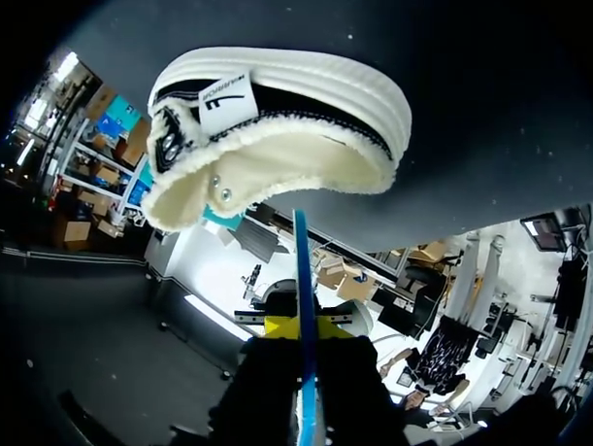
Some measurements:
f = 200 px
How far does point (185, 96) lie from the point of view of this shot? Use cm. 11
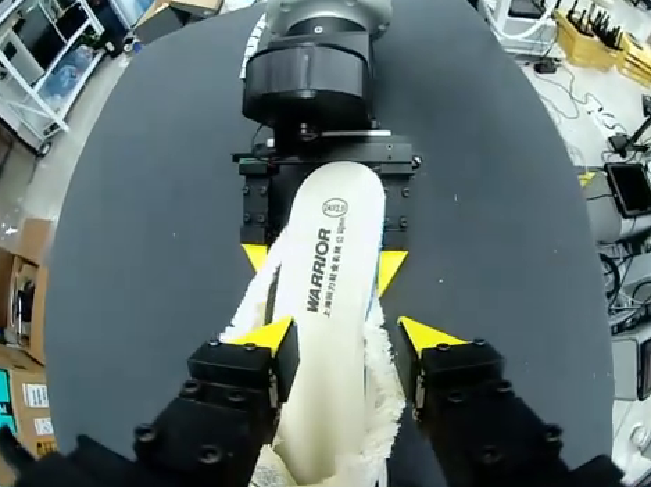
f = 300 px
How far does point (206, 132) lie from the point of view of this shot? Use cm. 30
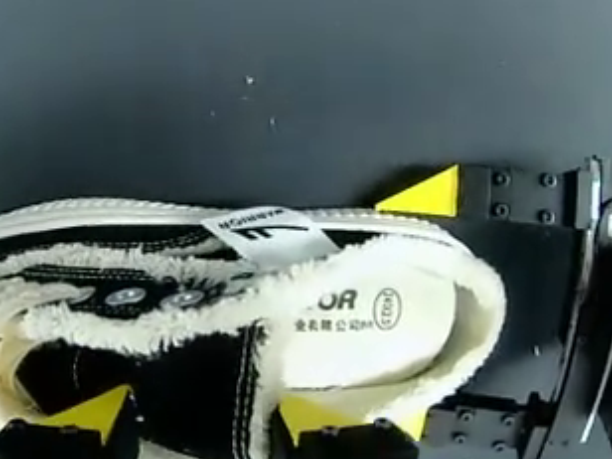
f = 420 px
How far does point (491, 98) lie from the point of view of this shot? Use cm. 19
